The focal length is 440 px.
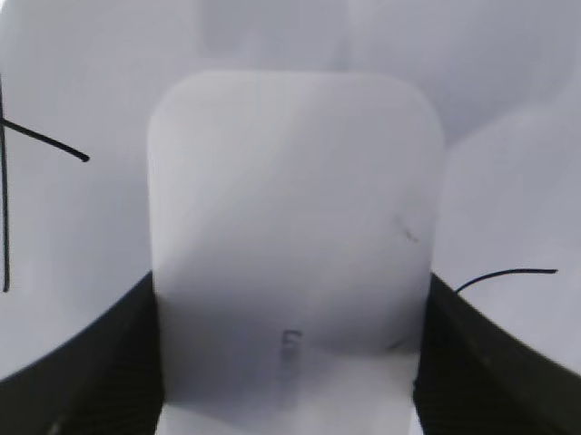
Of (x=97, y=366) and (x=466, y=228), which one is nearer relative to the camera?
(x=97, y=366)

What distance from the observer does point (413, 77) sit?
0.17m

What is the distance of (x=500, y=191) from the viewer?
186mm

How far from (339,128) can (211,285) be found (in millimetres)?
44

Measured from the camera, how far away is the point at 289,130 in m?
0.09

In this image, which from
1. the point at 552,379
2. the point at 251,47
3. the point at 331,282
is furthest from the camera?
the point at 251,47

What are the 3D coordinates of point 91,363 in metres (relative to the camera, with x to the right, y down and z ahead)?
(-0.033, 0.027, 0.074)

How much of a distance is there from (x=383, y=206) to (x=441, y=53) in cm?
10.3

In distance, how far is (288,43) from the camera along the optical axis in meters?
0.17

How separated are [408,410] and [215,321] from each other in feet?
0.16

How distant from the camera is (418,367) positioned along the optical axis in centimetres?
10.3

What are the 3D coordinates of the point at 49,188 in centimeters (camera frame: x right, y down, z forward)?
(-9.7, -0.5, 17.9)

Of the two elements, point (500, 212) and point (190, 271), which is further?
point (500, 212)

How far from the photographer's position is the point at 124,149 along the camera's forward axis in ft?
0.58

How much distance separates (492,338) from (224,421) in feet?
0.21

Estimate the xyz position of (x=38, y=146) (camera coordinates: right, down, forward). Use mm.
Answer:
(-99, -21, 175)

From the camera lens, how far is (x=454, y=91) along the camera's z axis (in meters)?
0.17

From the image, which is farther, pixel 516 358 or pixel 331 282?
pixel 331 282

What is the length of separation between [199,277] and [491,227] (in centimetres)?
14.0

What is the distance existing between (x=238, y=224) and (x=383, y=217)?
3.1 centimetres

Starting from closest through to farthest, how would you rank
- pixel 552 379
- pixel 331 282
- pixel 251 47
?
pixel 552 379, pixel 331 282, pixel 251 47

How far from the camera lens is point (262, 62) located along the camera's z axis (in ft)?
0.56

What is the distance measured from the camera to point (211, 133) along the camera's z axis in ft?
0.30
